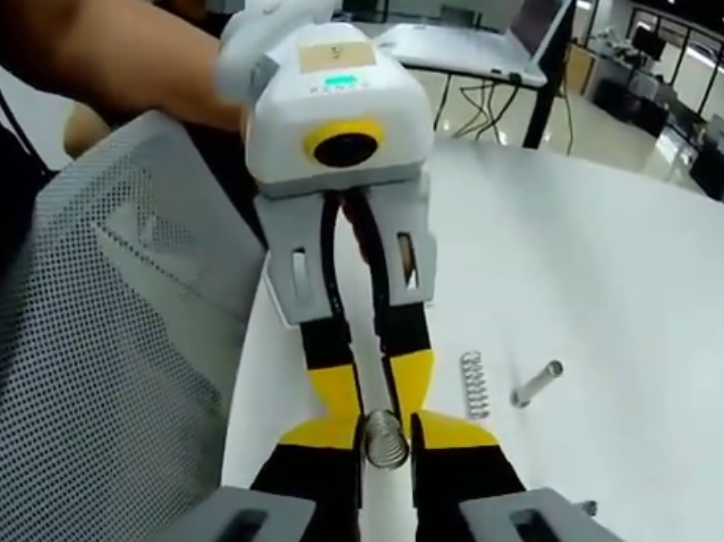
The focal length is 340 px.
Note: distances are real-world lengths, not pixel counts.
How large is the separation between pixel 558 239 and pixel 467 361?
216 mm

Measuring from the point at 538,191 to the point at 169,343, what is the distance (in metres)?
0.467

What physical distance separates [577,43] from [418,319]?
591.3 cm

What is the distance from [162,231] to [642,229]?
0.601 metres

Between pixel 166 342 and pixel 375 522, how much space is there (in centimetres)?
20.2

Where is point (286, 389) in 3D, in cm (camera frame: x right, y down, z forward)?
(-5.5, 8.5, 22.7)

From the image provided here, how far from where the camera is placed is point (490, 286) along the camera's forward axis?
11.67 inches

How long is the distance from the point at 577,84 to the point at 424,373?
536.4 cm

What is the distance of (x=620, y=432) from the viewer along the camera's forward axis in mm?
193

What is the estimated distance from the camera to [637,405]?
0.679 ft

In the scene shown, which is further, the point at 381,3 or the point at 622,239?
the point at 381,3

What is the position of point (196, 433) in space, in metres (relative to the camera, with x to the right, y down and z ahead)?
(-0.148, 0.144, 0.247)

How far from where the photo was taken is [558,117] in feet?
9.021

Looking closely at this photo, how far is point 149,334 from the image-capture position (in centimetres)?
21.4

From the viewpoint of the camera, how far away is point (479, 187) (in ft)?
1.338

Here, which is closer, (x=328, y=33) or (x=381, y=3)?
(x=328, y=33)

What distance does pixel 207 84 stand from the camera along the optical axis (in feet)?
0.605

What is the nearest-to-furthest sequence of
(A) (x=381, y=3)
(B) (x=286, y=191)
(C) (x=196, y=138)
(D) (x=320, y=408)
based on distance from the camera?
(B) (x=286, y=191) → (D) (x=320, y=408) → (C) (x=196, y=138) → (A) (x=381, y=3)

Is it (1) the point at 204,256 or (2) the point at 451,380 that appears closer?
(2) the point at 451,380

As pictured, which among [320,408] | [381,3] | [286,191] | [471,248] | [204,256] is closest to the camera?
[286,191]

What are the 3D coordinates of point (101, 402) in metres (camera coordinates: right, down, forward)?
(-0.171, 0.085, 0.157)

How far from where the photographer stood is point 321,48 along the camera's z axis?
0.092 meters

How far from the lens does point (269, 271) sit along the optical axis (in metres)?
0.149
